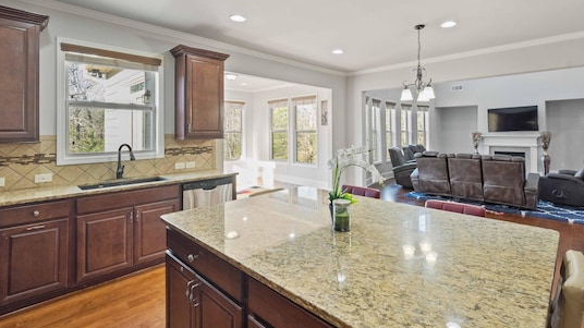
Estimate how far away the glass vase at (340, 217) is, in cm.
158.0
